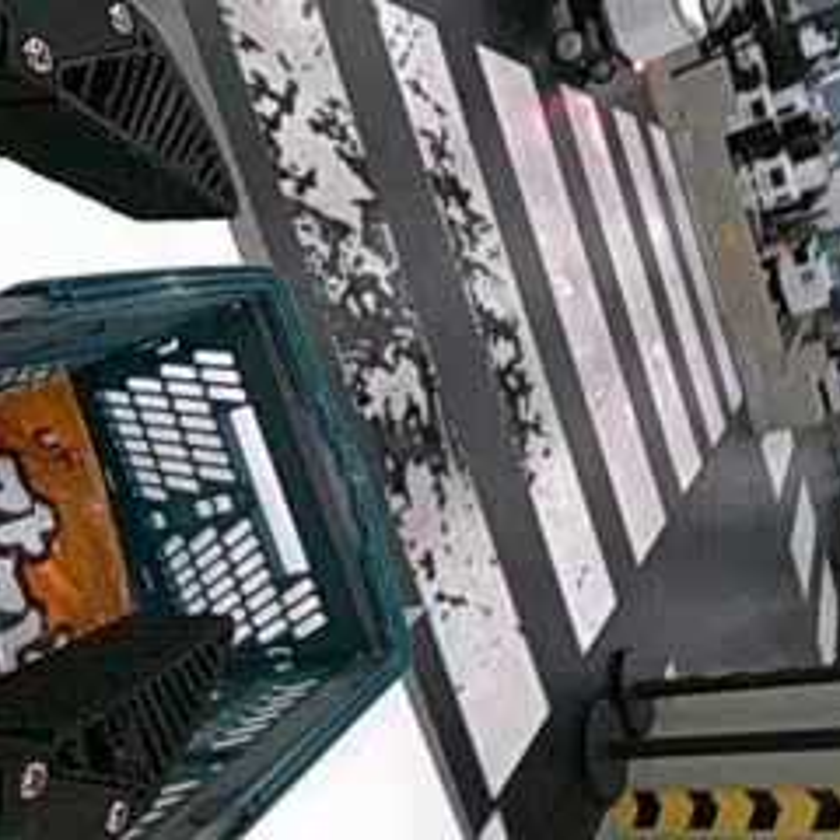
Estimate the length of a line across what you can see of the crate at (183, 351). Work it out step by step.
Actual size ~ 20.5 cm
Edges: (42, 285), (321, 755)
Apparent size = sqrt((321 - 42)**2 + (755 - 285)**2) = 547 px
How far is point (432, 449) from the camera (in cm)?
207.4
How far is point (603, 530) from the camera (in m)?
2.993
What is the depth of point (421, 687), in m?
1.797
